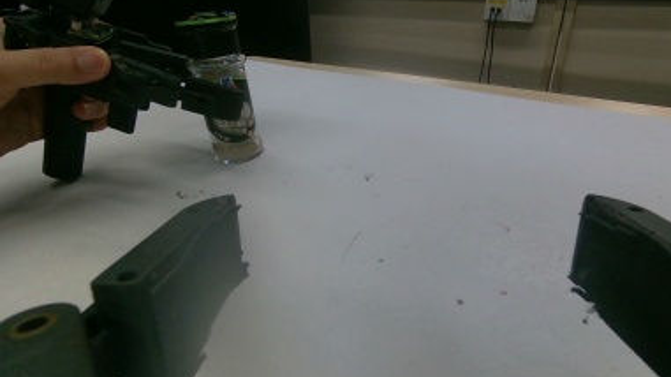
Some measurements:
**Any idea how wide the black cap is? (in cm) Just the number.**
3.5

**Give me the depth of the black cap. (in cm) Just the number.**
25.8

